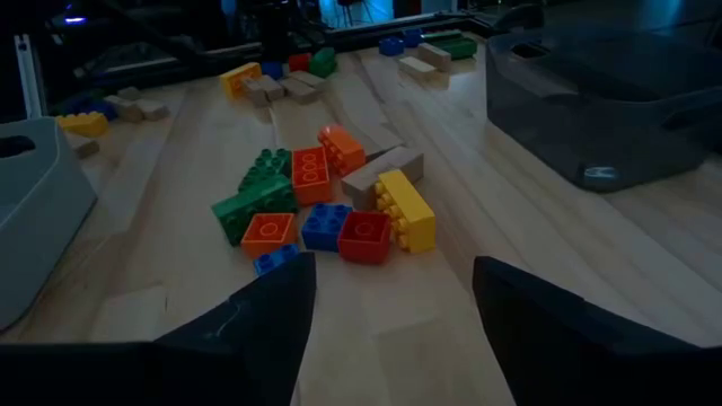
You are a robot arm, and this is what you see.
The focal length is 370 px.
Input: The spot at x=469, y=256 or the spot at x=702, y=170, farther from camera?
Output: the spot at x=702, y=170
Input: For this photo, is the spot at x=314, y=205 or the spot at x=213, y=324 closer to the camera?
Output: the spot at x=213, y=324
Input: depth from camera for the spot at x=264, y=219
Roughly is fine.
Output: 0.28 m
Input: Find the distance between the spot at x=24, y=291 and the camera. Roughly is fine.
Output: 0.26 m
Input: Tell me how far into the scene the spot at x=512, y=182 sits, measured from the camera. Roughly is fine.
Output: 0.33 m
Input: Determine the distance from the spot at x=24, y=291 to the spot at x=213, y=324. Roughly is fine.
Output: 0.30 m
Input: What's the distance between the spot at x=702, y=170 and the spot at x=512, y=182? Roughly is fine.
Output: 0.16 m
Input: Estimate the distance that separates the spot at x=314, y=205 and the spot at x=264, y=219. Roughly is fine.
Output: 0.04 m
